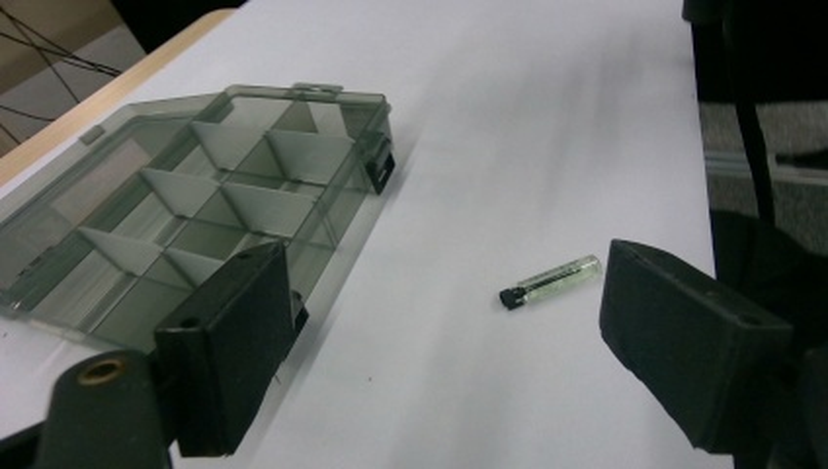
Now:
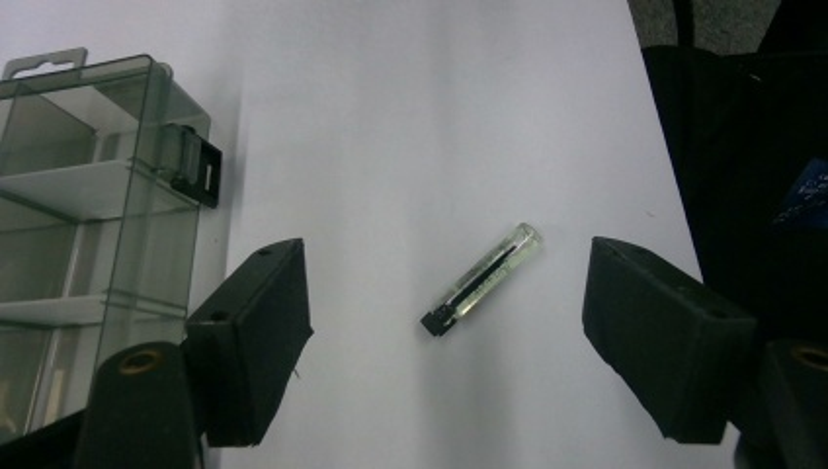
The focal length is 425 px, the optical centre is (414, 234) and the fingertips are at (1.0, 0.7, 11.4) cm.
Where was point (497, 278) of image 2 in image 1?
[560, 286]
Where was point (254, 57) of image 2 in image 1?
[434, 123]
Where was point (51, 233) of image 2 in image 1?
[267, 182]
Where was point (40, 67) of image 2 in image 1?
[312, 89]
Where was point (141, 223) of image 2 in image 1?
[335, 191]
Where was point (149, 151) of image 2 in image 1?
[365, 141]
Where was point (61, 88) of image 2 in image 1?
[321, 101]
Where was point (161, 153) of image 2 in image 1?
[369, 145]
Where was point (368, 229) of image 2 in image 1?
[477, 233]
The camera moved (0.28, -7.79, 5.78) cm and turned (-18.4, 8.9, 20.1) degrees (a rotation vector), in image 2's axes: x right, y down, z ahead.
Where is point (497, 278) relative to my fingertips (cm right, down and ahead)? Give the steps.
Same point in image 1: (560, 286)
Lens distortion: small
Without the rotation = (560, 286) rotated by (18.4, -8.9, -20.1) degrees = (478, 109)
Disparity in y = 109 − 278 = -169 px
Pixels from centre = 109 − 234 = -125 px
Depth = (focal length × move down − pixels from centre × move ahead) / disparity = (425 × (-7.79) − (-125) × 5.78) / (-169) = (-3310.75 − (-722.5)) / (-169) = -2588.25 / (-169) = 15.3 cm
Right of the camera = (x − centre x) × depth / focal length = (497 − 414) × 15.3 / 425 = 3.0 cm
Down from the camera = (y − centre y) × depth / focal length = (278 − 234) × 15.3 / 425 = 1.6 cm
Offset = (right, down, depth) − fingertips = (3.0, 1.6, 15.3) − (1.0, 0.7, 11.4) = (2.0, 0.9, 3.9) cm
Would the fingertips close on that exact spot? no
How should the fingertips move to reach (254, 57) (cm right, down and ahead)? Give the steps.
Same point in image 1: (434, 123)
Lens distortion: small
Without the rotation = (434, 123) rotated by (18.4, -8.9, -20.1) degrees = (294, -30)
Disparity in y = -30 − 57 = -87 px
Pixels from centre = -30 − 234 = -264 px
Depth = (focal length × move down − pixels from centre × move ahead) / disparity = (425 × (-7.79) − (-264) × 5.78) / (-87) = (-3310.75 − (-1525.92)) / (-87) = -1784.83 / (-87) = 20.5 cm
Right of the camera = (x − centre x) × depth / focal length = (254 − 414) × 20.5 / 425 = -7.7 cm
Down from the camera = (y − centre y) × depth / focal length = (57 − 234) × 20.5 / 425 = -8.5 cm
Offset = (right, down, depth) − fingertips = (-7.7, -8.5, 20.5) − (1.0, 0.7, 11.4) = (-8.7, -9.2, 9.1) cm
Would the fingertips close on that exact spot? no
